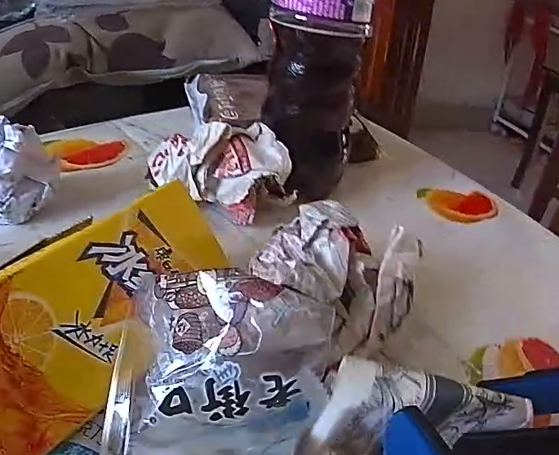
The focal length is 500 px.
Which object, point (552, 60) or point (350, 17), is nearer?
point (350, 17)

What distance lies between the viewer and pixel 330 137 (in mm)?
324

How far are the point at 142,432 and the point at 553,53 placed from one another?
2127 millimetres

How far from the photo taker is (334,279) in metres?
0.192

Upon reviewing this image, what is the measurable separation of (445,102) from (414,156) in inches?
60.56

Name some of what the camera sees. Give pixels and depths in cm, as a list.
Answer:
- yellow carton [52,327]: 14.9 cm
- purple-labelled bottle [326,1]: 26.4 cm
- silver snack bag [224,376]: 13.7 cm

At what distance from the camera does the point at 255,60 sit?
755 millimetres

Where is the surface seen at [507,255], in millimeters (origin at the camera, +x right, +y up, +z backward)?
(162, -16, -329)

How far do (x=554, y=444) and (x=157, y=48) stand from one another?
69.9 centimetres

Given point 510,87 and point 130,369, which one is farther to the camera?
point 510,87

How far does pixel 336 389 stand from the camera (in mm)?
142

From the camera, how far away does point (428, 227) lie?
0.341m

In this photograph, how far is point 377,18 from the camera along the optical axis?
496 millimetres

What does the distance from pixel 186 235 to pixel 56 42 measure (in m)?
0.555

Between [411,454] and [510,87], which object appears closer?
[411,454]

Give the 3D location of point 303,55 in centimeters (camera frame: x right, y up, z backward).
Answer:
(1.7, 10.3, -29.0)

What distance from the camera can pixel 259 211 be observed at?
1.050 feet

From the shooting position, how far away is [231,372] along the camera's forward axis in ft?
0.453
